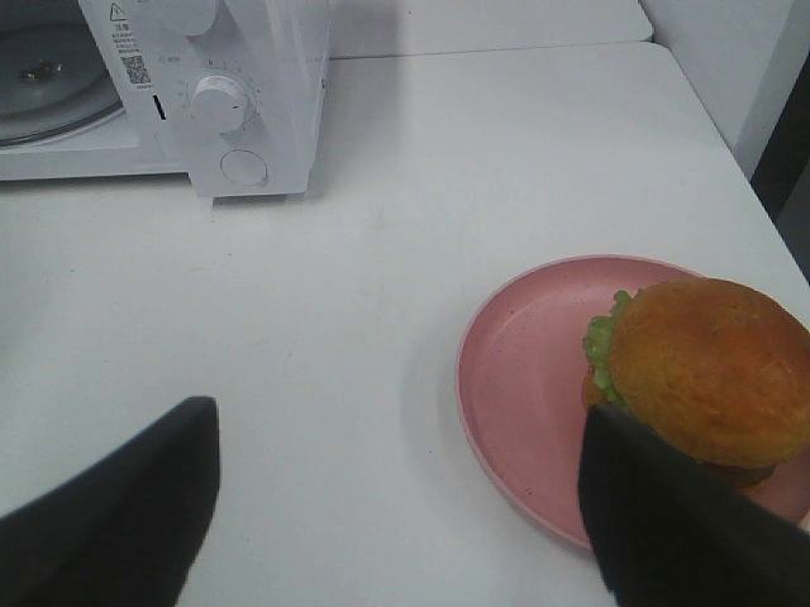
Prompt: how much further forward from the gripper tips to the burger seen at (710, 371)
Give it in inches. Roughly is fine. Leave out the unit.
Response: 6

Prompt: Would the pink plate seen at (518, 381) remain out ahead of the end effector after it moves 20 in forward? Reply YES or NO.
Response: NO

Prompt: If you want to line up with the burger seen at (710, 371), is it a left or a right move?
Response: right

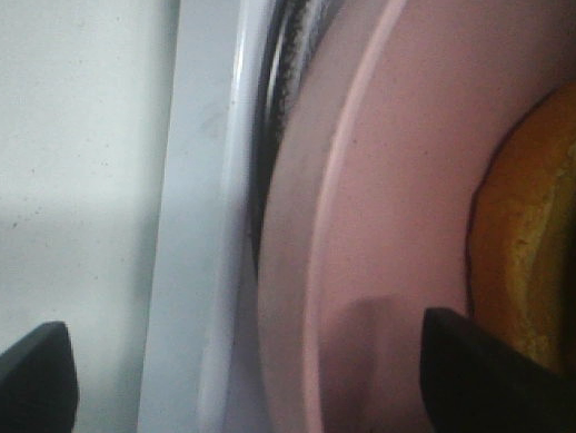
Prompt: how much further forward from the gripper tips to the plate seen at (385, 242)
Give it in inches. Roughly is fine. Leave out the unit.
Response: 1

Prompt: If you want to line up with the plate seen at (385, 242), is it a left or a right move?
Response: right

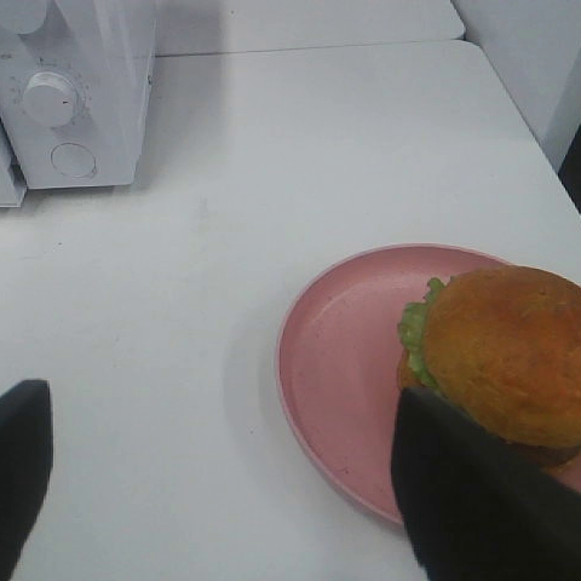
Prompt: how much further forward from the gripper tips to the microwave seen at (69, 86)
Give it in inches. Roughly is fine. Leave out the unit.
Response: 14

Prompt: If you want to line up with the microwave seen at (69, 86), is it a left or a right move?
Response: left

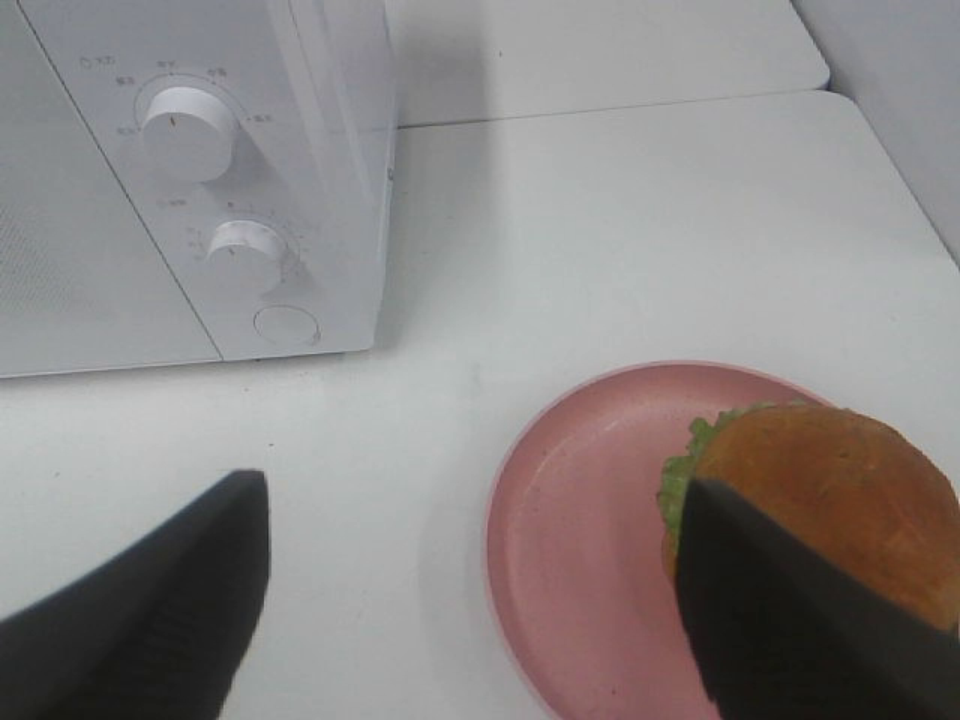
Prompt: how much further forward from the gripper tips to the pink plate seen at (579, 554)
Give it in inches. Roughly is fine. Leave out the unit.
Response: 8

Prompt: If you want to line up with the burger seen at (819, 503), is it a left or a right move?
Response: right

